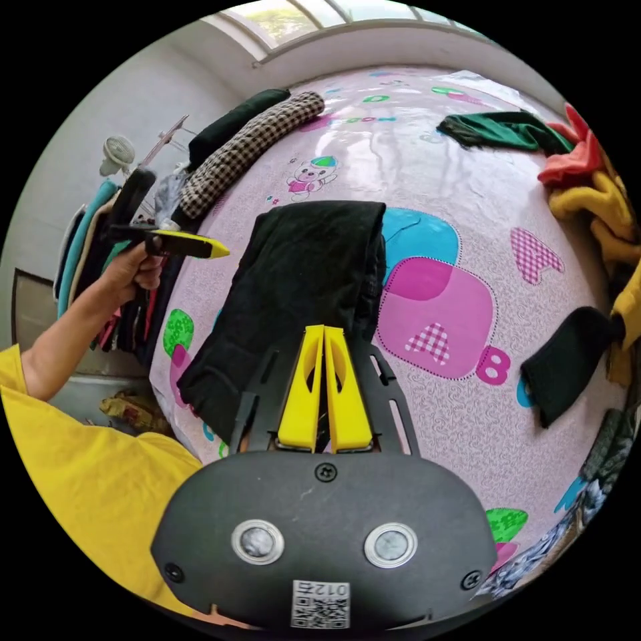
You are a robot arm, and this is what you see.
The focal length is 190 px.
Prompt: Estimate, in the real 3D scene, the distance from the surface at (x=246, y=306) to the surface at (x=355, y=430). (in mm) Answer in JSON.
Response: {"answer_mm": 217}

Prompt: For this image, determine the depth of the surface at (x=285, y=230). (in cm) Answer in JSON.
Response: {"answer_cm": 21.9}

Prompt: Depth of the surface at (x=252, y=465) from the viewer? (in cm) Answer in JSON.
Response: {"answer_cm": 4.3}

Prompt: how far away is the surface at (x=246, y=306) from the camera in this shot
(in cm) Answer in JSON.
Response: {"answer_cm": 23.6}

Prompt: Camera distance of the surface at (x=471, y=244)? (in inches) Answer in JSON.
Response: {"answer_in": 7.1}

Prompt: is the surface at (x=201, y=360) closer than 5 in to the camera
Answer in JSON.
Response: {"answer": false}

